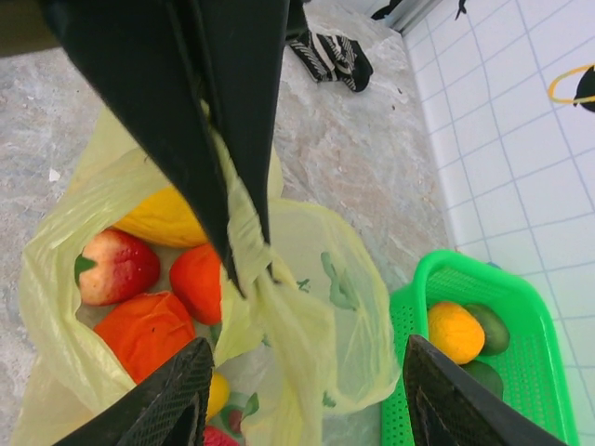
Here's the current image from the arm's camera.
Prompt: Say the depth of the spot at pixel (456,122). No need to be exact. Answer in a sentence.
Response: In this image, the depth of the spot at pixel (456,122) is roughly 65 cm.

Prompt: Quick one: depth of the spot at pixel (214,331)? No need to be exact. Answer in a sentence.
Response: In this image, the depth of the spot at pixel (214,331) is roughly 34 cm.

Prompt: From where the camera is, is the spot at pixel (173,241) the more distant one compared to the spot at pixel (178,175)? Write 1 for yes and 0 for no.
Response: 1

